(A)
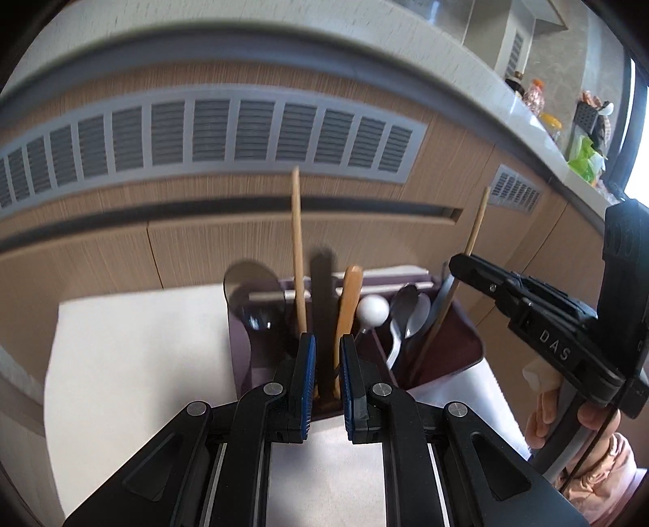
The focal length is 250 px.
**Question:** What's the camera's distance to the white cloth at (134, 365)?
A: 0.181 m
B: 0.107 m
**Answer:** A

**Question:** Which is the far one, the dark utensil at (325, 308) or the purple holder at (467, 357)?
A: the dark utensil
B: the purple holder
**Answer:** B

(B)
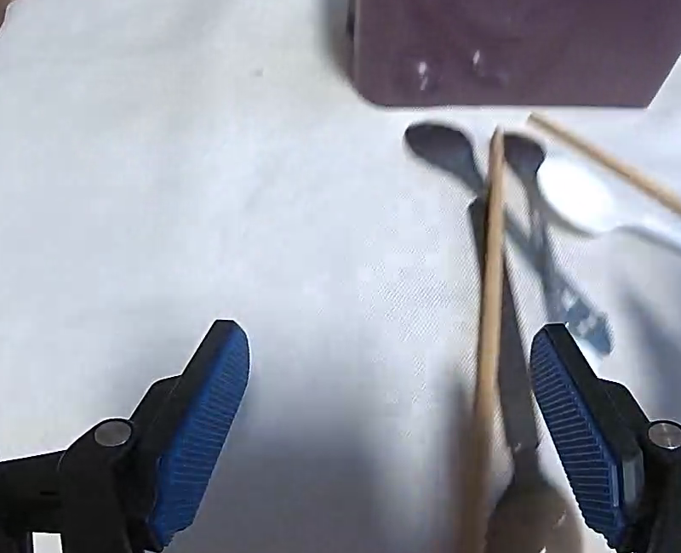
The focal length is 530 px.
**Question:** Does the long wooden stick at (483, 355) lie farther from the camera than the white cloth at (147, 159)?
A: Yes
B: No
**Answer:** B

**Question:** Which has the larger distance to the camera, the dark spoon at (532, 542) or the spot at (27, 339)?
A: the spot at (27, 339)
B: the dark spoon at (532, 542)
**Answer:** A

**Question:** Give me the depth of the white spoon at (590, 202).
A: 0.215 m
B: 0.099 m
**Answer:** A

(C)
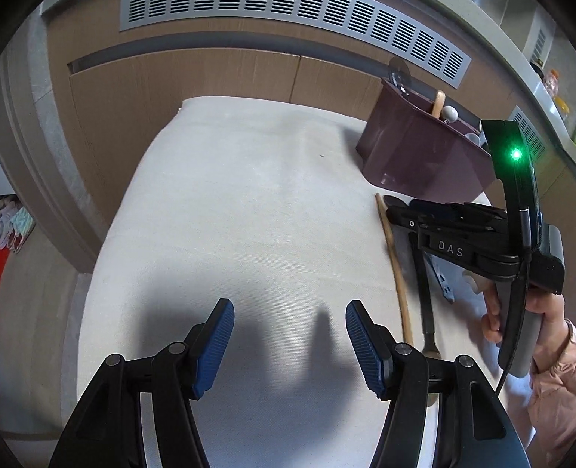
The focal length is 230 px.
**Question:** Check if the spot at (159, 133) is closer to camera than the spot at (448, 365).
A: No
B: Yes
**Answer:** A

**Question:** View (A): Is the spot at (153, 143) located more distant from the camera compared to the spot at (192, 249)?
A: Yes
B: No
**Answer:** B

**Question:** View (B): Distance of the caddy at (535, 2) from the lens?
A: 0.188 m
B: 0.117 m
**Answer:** A

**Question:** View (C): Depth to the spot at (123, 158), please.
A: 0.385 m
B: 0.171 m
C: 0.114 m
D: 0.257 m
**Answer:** A

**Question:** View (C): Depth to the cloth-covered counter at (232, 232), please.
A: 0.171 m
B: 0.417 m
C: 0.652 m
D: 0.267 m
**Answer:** A

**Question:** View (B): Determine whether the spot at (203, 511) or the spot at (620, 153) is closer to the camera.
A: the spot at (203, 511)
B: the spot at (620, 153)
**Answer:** A

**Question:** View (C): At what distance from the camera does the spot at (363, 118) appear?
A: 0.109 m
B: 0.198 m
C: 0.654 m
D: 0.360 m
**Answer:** D

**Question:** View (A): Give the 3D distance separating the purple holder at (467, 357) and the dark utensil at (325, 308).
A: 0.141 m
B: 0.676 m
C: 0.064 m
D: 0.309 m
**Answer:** A

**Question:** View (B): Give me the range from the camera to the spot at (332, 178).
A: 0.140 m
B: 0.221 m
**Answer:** B

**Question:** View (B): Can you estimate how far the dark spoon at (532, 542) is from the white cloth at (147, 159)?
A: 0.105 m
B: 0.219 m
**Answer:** B

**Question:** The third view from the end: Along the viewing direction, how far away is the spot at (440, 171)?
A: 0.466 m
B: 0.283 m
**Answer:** B

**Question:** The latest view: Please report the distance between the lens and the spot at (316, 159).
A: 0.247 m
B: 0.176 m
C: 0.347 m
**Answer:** A

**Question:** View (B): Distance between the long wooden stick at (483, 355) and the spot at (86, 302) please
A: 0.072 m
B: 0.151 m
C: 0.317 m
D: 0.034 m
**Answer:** B

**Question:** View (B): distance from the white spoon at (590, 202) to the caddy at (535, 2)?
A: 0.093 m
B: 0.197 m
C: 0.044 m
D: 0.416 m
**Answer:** A

